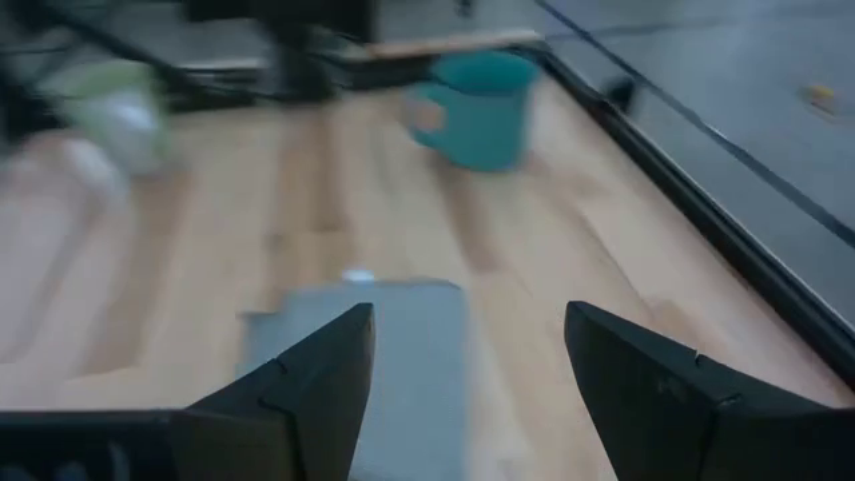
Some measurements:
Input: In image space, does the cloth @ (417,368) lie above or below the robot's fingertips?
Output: below
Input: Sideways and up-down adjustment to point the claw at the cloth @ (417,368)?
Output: 19mm to the left and 128mm down
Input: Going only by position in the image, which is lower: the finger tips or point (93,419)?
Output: point (93,419)
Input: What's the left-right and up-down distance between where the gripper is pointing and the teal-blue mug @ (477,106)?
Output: 36mm to the right and 32mm up
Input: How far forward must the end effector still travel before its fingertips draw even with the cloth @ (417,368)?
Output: 152mm
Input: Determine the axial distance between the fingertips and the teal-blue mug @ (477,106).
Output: 350mm
